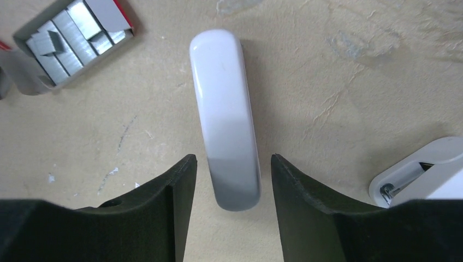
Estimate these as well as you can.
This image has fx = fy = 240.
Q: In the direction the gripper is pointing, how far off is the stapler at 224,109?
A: 9 millimeters
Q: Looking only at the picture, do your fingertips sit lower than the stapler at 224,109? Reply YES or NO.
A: YES
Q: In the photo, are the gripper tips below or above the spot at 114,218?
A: above
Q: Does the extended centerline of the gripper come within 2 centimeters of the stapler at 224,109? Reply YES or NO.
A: NO
